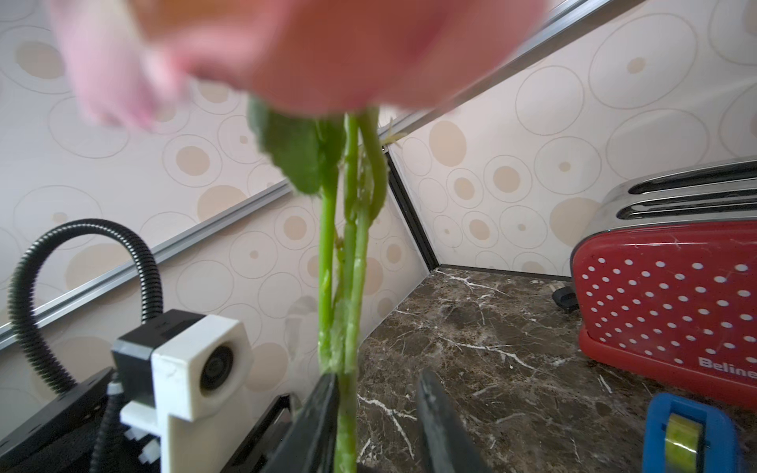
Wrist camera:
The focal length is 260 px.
Q1. How far forward must the end effector still travel before its fingertips draw level with the toaster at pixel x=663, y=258 (centimetres)? Round it.
A1. about 16 cm

Q2. does the tool need to go right to center on the toaster
A2. yep

